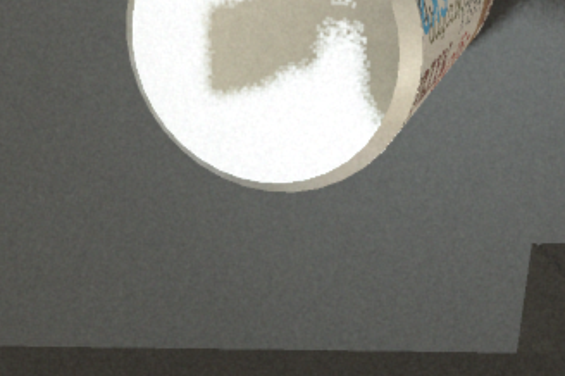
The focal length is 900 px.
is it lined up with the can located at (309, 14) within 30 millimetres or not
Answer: No.
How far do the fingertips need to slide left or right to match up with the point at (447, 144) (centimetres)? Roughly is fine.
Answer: 9 centimetres right.
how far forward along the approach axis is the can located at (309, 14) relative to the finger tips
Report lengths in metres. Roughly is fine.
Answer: 0.08 metres.
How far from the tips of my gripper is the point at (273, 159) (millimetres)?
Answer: 86 millimetres.
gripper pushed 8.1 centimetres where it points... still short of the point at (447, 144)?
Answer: Yes.
